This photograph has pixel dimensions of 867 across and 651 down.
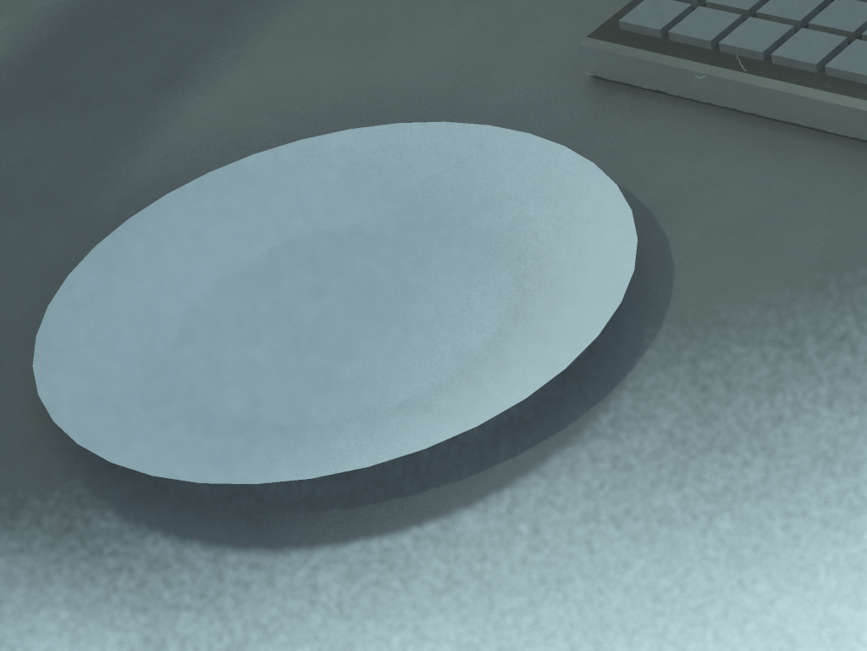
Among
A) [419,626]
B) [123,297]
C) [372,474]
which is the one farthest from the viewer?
[123,297]

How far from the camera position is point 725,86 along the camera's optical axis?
0.835m

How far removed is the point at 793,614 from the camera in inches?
25.72

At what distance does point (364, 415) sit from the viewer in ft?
2.444

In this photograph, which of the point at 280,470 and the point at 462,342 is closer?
the point at 280,470

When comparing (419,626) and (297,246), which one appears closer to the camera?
(419,626)

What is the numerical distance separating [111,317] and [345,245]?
2.78 inches

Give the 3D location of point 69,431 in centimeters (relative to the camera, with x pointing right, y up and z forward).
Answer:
(-9.6, -2.8, 75.2)

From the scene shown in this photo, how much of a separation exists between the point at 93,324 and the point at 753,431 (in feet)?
0.646

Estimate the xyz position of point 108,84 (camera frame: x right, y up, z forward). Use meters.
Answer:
(-0.107, 0.079, 0.939)

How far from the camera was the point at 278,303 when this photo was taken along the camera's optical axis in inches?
31.50

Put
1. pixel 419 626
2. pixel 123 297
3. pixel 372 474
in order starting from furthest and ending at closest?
pixel 123 297
pixel 372 474
pixel 419 626

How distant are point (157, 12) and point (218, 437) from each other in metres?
0.273

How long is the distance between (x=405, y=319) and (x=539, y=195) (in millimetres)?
57

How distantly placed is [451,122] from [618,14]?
0.230 ft

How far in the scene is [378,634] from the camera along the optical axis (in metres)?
0.679

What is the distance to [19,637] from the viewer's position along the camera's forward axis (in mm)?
708

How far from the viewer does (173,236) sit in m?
0.828

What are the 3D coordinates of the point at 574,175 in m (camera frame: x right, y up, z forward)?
(0.040, 0.042, 0.804)

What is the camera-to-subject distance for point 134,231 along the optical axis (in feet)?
2.725

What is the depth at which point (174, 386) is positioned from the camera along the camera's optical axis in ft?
2.544

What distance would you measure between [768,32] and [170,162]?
0.190m
